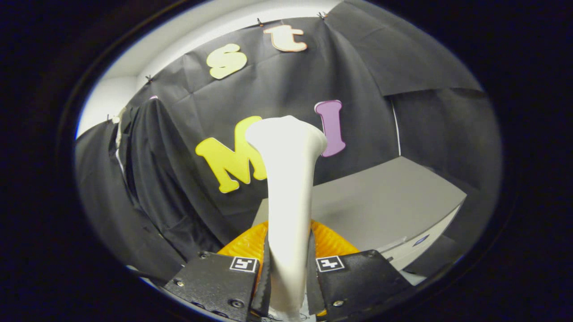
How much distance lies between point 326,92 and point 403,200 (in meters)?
0.586

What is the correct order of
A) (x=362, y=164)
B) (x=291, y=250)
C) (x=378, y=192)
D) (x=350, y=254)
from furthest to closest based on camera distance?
(x=362, y=164), (x=378, y=192), (x=291, y=250), (x=350, y=254)

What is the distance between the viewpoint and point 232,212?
69.4 centimetres

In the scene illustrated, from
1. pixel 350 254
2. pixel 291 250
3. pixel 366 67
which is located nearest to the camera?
pixel 350 254

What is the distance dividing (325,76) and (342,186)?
0.565 m

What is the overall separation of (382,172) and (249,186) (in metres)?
0.568

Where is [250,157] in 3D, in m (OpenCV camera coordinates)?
(-0.176, -0.031, 0.623)

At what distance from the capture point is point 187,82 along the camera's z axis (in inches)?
19.00

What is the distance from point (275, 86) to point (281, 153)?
55.9 centimetres

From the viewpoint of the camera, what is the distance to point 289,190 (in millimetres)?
121

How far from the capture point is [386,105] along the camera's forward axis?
0.547 m

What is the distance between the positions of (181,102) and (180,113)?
0.070 metres

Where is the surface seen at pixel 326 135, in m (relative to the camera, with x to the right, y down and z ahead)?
(0.170, -0.150, 0.658)

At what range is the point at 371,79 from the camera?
1.647 ft

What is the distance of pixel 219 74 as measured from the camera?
495 millimetres

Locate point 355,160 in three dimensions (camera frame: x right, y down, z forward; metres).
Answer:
(0.345, -0.018, 0.713)

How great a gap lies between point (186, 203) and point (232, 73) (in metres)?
0.645

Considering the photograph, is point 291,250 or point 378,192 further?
point 378,192

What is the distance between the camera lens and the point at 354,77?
0.535 meters

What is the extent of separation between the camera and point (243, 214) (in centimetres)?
70.2

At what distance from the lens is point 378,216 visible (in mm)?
244

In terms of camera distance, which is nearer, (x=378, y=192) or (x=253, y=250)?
(x=253, y=250)

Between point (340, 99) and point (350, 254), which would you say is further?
point (340, 99)
